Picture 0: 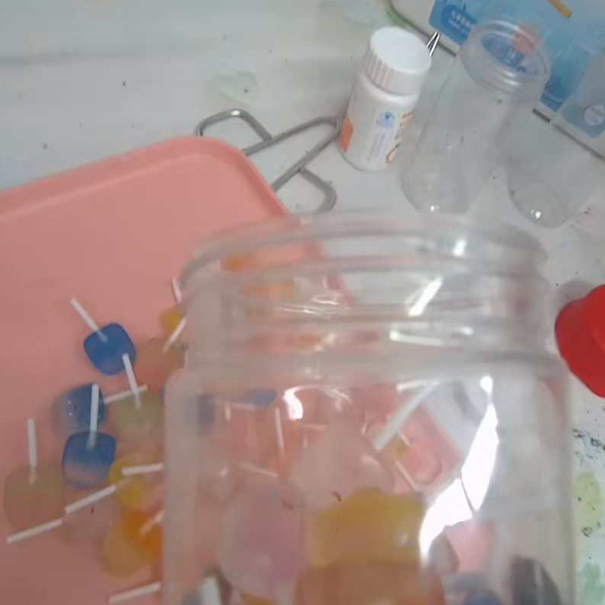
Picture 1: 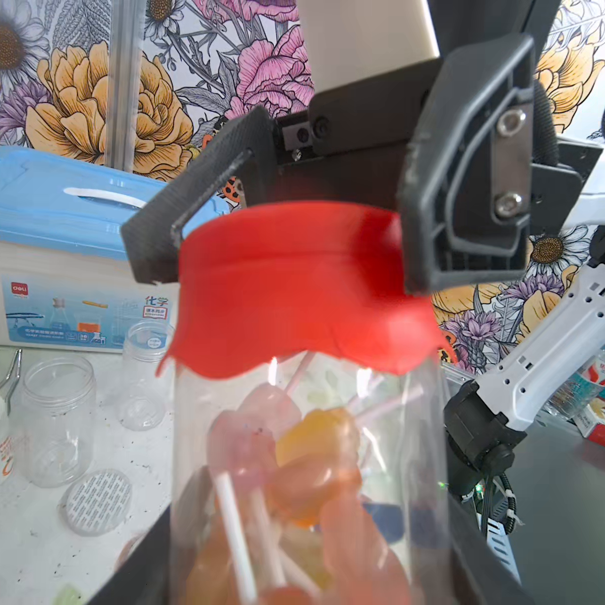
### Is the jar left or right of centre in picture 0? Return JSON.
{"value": "right"}

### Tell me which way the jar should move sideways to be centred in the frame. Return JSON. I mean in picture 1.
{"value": "right"}

